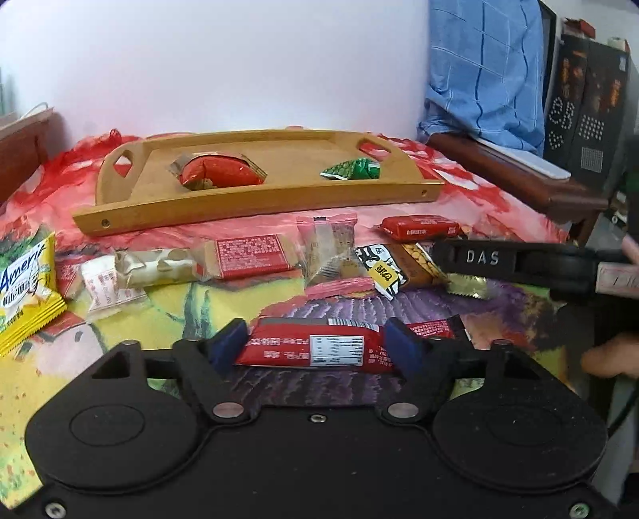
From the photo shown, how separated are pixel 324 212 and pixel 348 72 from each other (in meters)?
0.539

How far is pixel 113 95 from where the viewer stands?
487 millimetres

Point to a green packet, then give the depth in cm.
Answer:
(354,170), 30.0 cm

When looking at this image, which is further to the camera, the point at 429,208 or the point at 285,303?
the point at 429,208

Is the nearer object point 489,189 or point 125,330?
point 125,330

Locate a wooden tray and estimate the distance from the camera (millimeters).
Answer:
[280, 208], 263 millimeters

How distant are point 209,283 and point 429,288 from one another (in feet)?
0.511

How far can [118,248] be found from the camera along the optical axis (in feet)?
0.658

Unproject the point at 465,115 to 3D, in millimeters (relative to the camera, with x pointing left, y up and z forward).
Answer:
(-377, 348, 634)

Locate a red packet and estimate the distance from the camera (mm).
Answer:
[220,172], 249 mm

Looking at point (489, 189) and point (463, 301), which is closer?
point (463, 301)

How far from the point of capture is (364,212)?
0.285 metres

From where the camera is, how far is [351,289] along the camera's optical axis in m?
0.197

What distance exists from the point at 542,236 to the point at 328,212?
0.300 m

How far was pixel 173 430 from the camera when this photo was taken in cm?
4.9

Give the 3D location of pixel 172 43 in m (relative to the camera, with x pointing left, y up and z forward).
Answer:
(0.315, 0.453, 0.473)

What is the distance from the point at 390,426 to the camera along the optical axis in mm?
55

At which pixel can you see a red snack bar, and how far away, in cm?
(316, 351), 13.2 cm

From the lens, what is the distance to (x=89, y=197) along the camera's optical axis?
10.59 inches

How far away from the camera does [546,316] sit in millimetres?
196

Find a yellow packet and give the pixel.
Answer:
(24, 288)

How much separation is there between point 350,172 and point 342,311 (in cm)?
17.0
